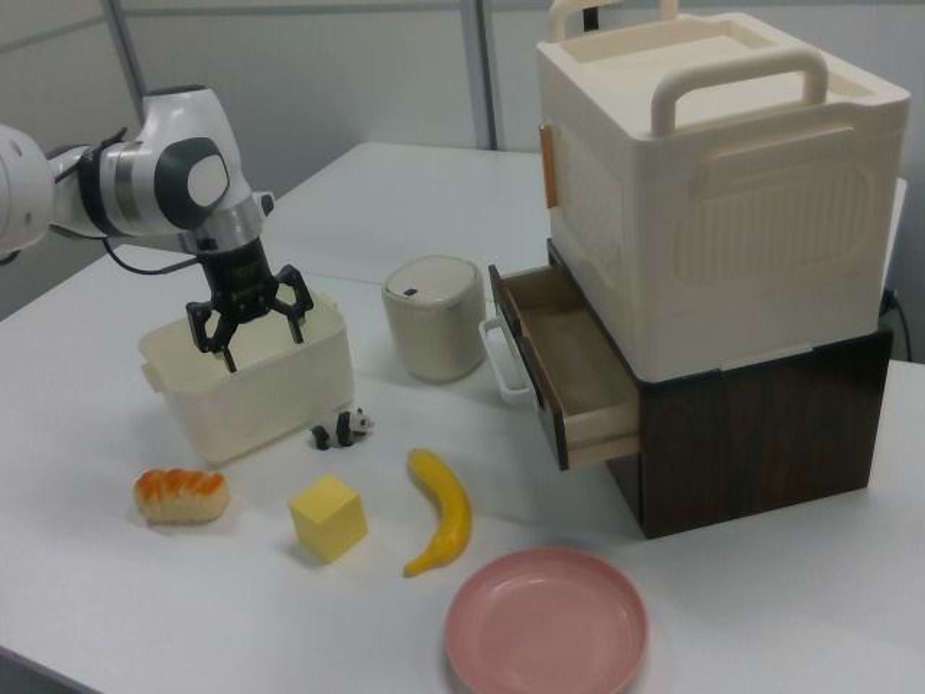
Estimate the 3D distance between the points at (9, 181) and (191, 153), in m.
0.253
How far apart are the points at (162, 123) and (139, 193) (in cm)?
8.5
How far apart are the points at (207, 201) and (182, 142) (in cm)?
6.4
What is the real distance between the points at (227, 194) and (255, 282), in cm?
11.4
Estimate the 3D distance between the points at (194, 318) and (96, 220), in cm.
18.4
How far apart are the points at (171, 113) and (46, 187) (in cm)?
24.7
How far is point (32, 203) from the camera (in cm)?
68.1
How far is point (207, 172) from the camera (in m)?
0.911
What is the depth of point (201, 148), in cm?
91.4
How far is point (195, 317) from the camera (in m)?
1.046
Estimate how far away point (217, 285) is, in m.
1.038
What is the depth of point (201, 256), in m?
1.040
